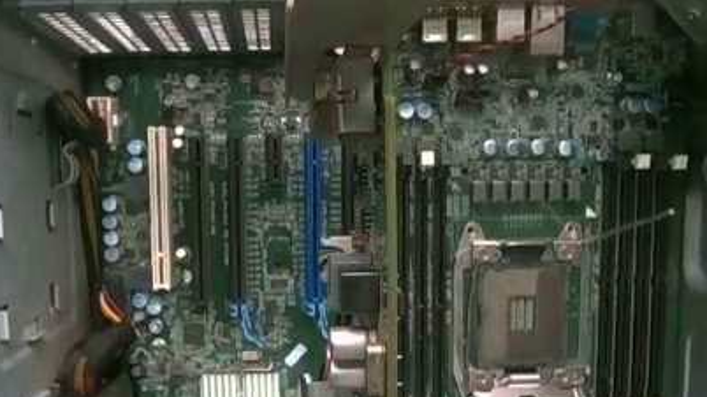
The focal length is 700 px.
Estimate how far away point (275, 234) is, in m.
0.378
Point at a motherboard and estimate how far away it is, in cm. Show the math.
Position in the image: (539, 155)
Opposite edges: (106, 277), (676, 277)
Apparent size = 676 - 106 = 570 px
Actual size: about 31.5 cm
Depth = focal length * actual size / apparent size = 700 * 31.5 / 570 = 38.7 cm
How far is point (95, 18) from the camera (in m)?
0.283
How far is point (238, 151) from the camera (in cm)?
36.7
